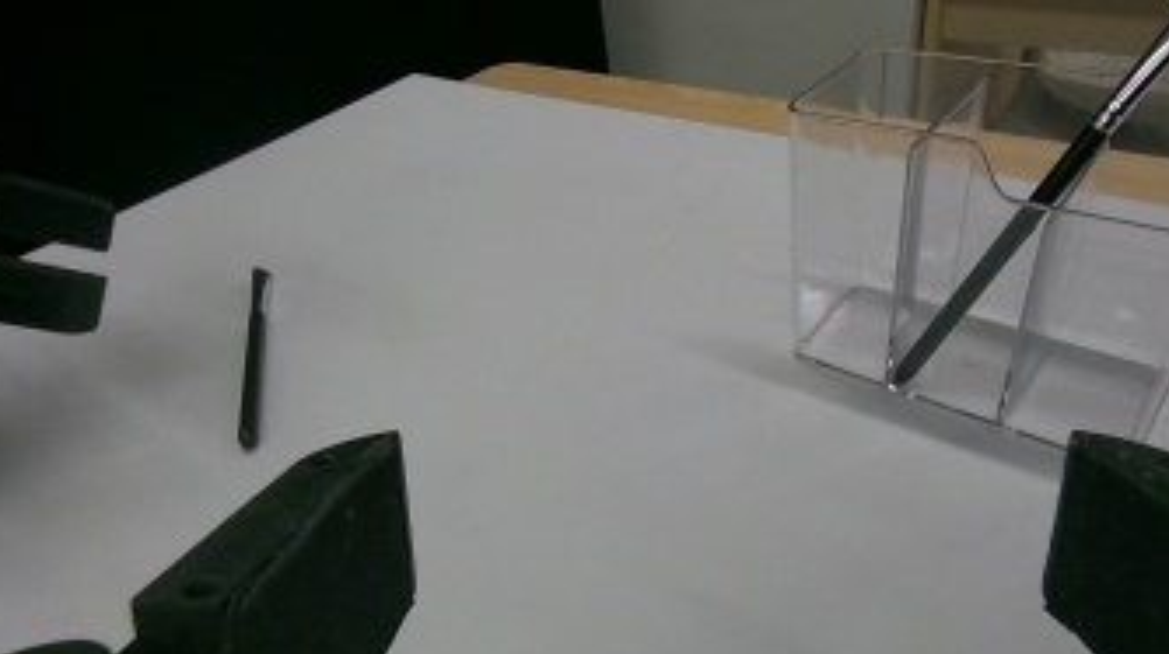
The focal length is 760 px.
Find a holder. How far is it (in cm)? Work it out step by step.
Pixel: (887, 215)
Edges: (1009, 426), (1046, 68)
Apparent span = sqrt((1046 - 1009)^2 + (426 - 68)^2) = 360 px
Actual span ≈ 11.8 cm
Distance = focal length * actual span / apparent span = 760 * 11.8 / 360 = 24.9 cm
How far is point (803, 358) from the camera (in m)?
0.309
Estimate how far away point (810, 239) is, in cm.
26.8
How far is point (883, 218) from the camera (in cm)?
24.3
